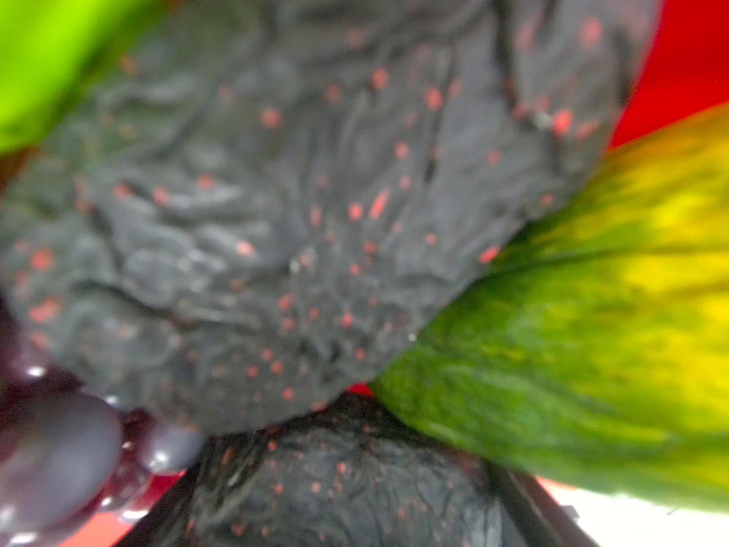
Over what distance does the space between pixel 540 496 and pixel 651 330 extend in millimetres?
53

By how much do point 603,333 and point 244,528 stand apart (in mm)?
66

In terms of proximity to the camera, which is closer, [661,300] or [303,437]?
[661,300]

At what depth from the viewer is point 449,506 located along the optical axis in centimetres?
6.7

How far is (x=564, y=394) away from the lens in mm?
40

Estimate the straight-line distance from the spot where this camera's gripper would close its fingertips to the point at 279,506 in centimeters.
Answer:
3.9

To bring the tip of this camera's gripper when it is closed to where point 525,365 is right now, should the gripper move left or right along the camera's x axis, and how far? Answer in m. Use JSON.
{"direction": "right", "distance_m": 0.026}

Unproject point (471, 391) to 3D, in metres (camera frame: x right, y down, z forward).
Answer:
(0.017, 0.018, 0.050)

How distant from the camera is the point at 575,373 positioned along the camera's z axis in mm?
39

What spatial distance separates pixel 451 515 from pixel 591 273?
0.188 ft

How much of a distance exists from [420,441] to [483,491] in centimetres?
1.9

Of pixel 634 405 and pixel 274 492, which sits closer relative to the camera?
pixel 634 405

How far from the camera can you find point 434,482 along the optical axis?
0.068 m

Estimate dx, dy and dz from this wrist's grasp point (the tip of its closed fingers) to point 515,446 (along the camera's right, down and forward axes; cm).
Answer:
(2.7, -2.5, -4.6)

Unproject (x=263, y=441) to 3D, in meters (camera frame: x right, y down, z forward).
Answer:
(-0.022, 0.033, 0.064)

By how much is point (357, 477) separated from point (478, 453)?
2.5 cm

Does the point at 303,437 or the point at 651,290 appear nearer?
the point at 651,290

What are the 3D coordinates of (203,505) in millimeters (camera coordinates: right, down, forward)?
(-32, 43, 60)

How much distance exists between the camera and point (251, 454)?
6.3 centimetres

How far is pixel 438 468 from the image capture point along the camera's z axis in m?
0.070

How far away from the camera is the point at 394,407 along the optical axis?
0.069m

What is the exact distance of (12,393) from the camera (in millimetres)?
43

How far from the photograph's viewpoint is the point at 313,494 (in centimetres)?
6.0

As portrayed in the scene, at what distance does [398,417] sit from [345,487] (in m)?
0.018
